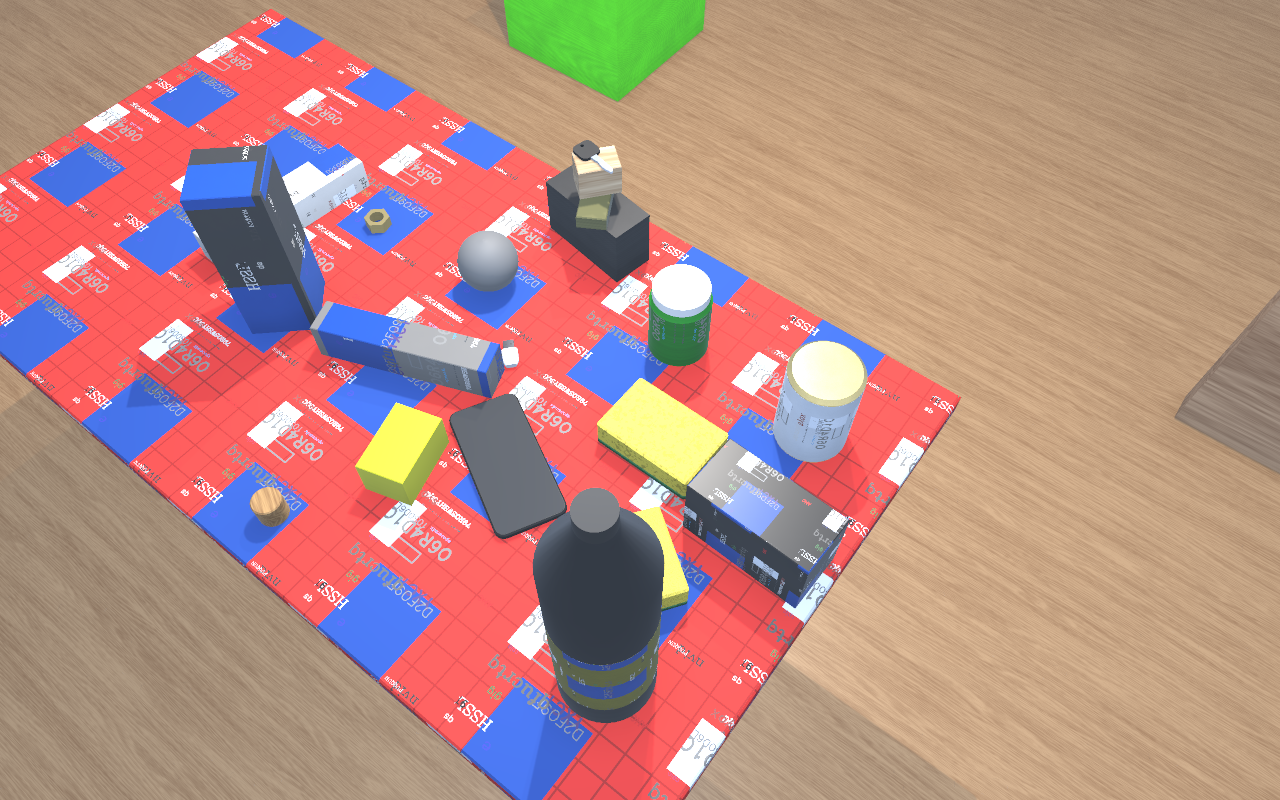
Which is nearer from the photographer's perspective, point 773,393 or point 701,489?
point 701,489

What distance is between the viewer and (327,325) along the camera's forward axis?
974 millimetres

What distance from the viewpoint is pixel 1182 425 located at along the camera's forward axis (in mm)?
1715

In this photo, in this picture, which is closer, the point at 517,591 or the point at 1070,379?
the point at 517,591

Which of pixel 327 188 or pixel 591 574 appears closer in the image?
pixel 591 574

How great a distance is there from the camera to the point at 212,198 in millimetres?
861

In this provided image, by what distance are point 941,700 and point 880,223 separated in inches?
38.95

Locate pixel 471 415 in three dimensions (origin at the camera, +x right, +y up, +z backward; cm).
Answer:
(-17.1, -1.6, -96.0)

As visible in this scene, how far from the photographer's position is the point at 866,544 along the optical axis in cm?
158.2

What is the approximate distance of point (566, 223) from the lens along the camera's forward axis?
1077 mm

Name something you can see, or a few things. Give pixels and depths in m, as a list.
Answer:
- block (597, 244): 1.049 m
- phone (507, 466): 0.928 m

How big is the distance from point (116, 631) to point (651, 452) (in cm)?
106.4

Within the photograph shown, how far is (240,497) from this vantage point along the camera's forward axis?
36.10 inches

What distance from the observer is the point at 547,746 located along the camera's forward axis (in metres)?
0.791

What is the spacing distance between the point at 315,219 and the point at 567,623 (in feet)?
2.295

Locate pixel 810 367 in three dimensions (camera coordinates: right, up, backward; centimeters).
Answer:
(15.7, 3.0, -87.1)

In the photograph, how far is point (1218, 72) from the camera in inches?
89.07

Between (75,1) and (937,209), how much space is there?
216.7cm
